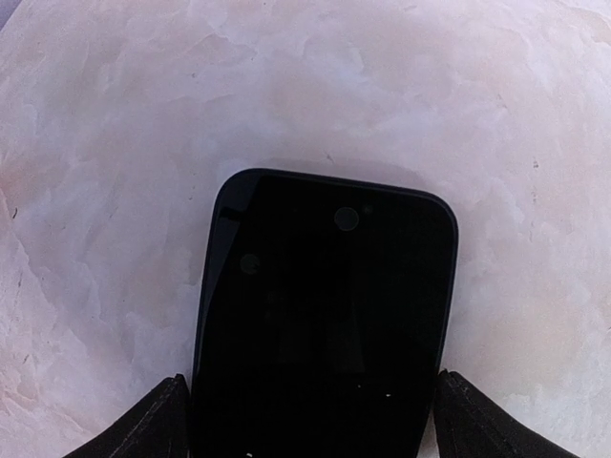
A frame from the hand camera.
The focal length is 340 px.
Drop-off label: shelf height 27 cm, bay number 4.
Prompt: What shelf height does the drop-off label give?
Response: The label gives a shelf height of 27 cm.

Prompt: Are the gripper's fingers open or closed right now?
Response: Partly open, around the object

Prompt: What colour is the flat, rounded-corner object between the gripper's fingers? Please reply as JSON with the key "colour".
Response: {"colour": "black"}

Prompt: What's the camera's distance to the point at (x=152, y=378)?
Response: 97 mm

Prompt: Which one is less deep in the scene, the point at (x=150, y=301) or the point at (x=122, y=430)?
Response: The point at (x=122, y=430)

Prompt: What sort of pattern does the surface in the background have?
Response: It has a mottled, marble-like pattern with soft, pale veins.

